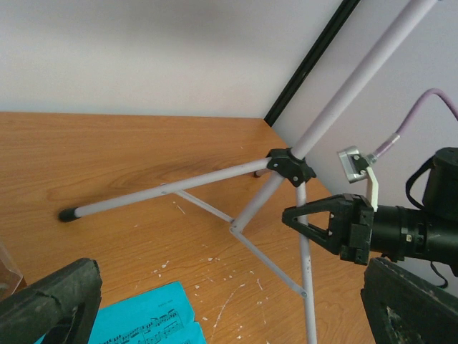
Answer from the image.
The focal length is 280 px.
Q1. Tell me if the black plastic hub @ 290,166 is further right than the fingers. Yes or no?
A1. yes

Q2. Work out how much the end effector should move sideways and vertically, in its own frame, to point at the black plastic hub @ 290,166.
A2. 3.0 in to the right, then 2.7 in down

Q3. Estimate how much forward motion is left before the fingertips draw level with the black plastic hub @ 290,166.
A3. 9.9 in

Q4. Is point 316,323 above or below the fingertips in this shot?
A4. below

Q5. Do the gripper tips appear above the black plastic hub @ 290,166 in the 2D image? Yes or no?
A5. no

